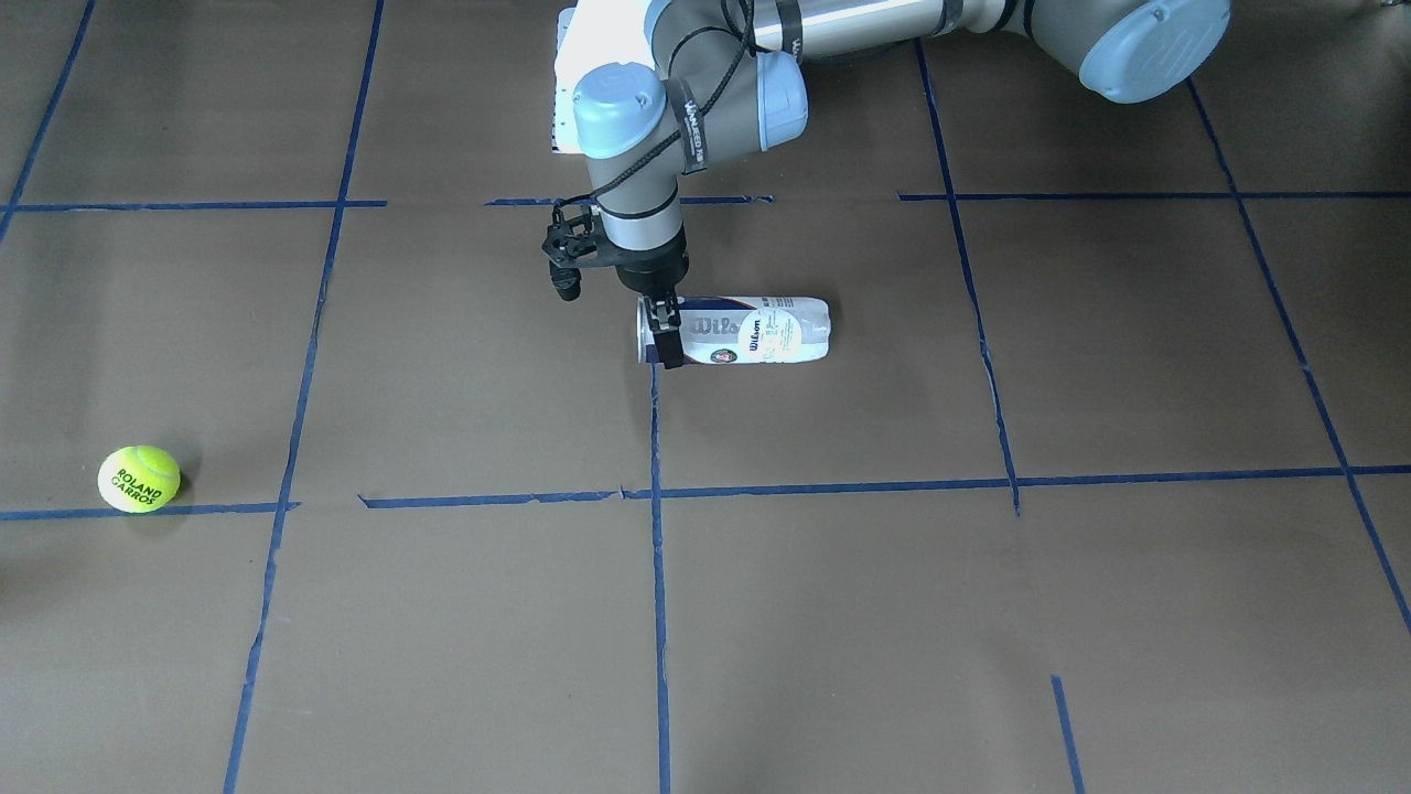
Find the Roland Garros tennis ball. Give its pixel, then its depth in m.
(141, 479), 0.759 m
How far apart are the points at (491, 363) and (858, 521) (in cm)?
45.6
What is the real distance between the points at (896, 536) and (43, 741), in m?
0.850
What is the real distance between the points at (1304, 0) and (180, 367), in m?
1.705
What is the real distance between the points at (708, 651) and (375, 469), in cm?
41.0
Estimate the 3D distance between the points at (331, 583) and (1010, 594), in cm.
70.8
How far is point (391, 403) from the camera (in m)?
0.866
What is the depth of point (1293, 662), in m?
0.788
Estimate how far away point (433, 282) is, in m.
0.928
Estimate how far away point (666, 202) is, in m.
0.671
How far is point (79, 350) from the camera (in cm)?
87.1
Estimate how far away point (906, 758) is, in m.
0.735
